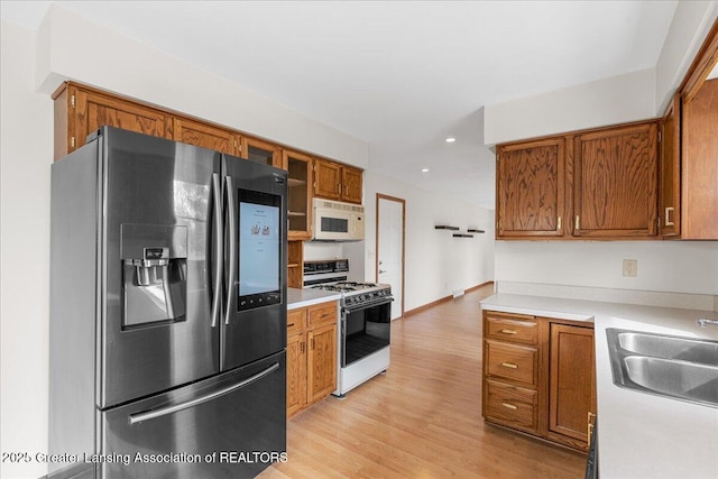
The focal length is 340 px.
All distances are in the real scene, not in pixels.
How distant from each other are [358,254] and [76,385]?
10.1ft

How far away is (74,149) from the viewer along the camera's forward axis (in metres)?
1.74

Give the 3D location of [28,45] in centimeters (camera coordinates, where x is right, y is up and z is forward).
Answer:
(-173, 102, 180)

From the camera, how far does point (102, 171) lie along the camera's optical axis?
1348mm

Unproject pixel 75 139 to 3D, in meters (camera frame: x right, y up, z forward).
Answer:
(-1.44, 0.51, 1.74)

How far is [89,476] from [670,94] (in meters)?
3.35

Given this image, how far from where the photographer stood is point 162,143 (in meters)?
1.49

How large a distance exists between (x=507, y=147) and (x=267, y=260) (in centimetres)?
209

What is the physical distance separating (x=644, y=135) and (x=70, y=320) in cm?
343

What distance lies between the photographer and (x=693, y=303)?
2303 millimetres

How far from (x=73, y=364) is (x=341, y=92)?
2.26 m

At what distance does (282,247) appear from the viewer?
6.84 ft

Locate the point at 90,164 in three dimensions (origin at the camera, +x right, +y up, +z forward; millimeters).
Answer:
(-1101, 308, 1409)

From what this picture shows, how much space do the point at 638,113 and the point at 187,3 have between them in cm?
272

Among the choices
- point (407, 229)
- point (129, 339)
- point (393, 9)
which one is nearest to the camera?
point (129, 339)

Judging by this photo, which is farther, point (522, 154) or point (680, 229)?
point (522, 154)

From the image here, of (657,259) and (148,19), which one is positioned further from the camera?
(657,259)

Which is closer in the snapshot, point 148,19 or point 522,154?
point 148,19

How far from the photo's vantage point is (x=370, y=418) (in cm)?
264

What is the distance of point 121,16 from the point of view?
1728mm

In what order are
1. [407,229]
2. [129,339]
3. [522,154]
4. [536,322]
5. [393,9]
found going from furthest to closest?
[407,229]
[522,154]
[536,322]
[393,9]
[129,339]

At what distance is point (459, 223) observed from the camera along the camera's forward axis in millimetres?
8453

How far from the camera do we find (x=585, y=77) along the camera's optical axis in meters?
2.34
